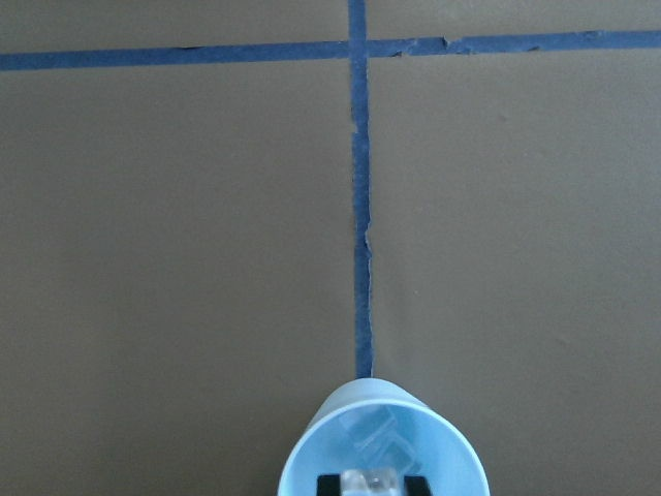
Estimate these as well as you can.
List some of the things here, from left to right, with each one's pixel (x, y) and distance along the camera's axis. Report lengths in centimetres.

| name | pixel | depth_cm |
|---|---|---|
| blue tape | [322, 50] | 26.6 |
| blue tape | [357, 22] | 26.6 |
| blue tape | [590, 39] | 26.3 |

